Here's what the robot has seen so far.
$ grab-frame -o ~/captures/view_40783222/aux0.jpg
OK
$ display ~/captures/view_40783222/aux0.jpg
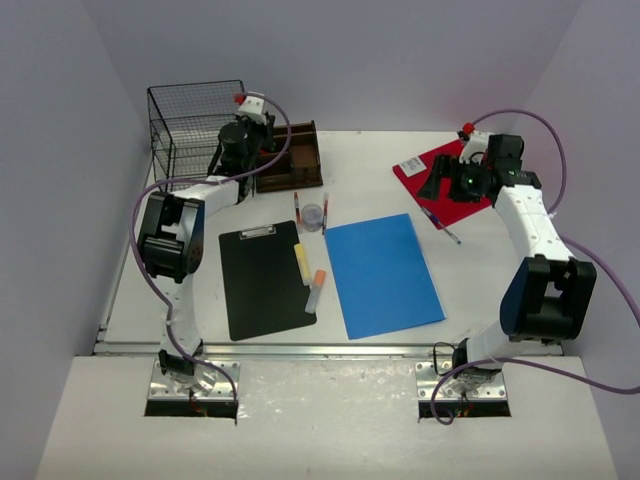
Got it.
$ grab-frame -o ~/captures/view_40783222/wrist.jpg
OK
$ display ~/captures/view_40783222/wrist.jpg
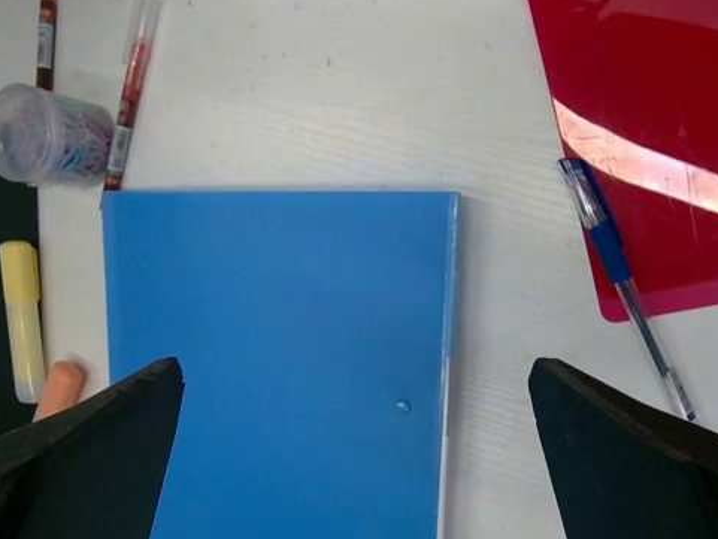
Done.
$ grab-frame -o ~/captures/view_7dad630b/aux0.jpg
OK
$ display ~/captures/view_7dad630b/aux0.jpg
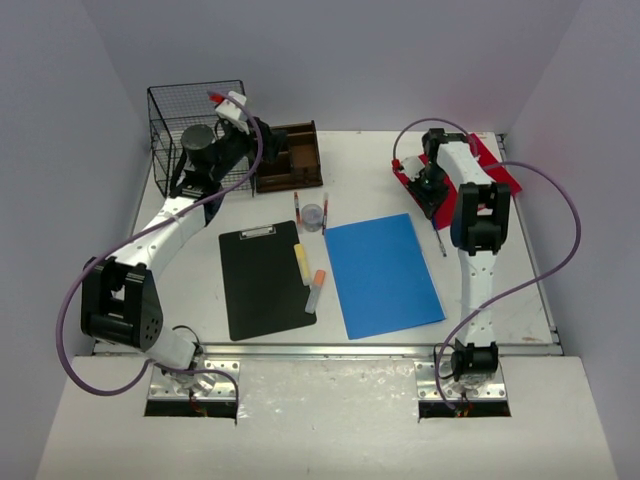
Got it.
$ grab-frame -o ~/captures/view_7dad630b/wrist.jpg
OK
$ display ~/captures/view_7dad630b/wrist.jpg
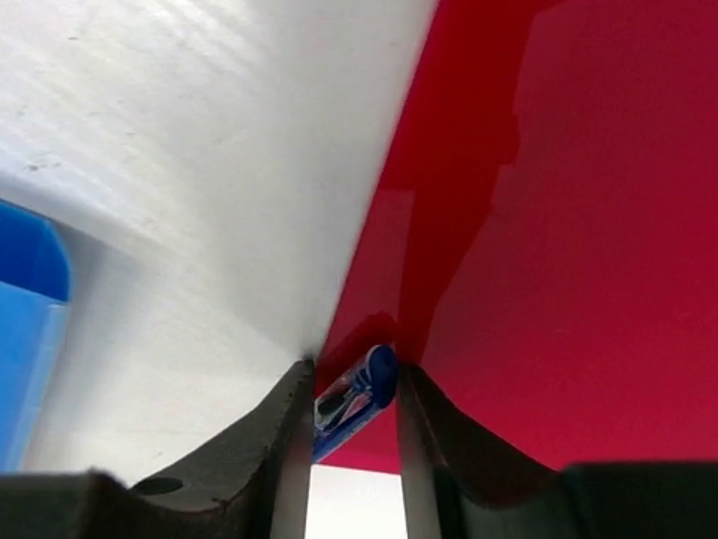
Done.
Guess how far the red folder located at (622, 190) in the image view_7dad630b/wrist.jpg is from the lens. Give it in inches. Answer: ~4.3in
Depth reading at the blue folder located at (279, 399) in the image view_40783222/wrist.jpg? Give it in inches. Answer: ~13.7in
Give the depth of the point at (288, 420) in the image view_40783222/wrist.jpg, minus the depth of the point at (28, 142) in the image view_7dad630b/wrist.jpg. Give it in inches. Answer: 9.5in
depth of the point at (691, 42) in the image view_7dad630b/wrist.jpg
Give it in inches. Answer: ~3.5in
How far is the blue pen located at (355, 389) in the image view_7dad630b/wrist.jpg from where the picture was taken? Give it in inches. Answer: ~5.5in
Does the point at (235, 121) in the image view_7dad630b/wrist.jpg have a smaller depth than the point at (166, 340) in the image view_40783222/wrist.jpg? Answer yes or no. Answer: yes
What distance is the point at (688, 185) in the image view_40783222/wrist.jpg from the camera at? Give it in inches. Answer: ~10.7in
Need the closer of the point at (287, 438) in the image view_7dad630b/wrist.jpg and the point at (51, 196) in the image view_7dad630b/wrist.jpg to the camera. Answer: the point at (287, 438) in the image view_7dad630b/wrist.jpg
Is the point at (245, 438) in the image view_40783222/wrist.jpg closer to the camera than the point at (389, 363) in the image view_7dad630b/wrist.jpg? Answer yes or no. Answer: no
